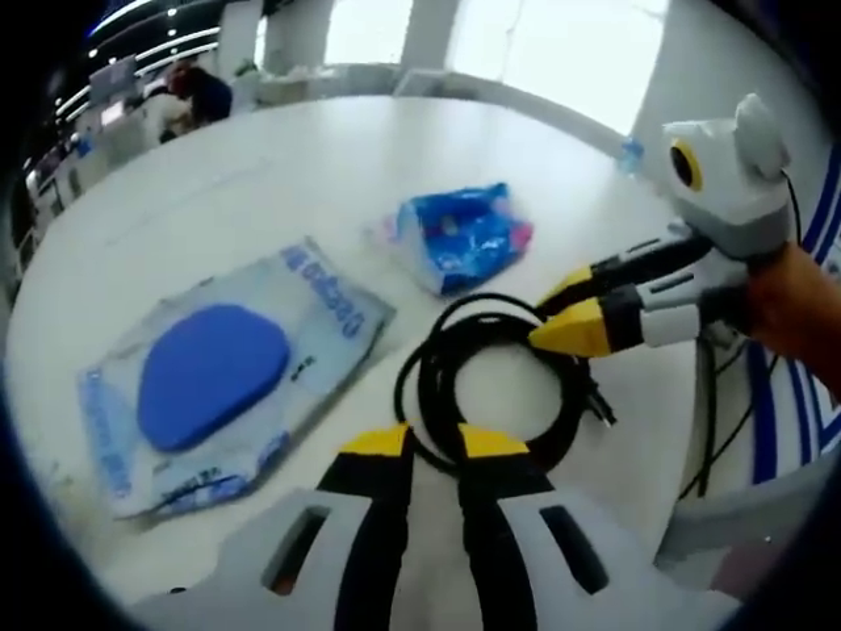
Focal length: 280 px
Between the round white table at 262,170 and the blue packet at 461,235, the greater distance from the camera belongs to the round white table.
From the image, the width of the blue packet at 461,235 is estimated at 7.7 centimeters.
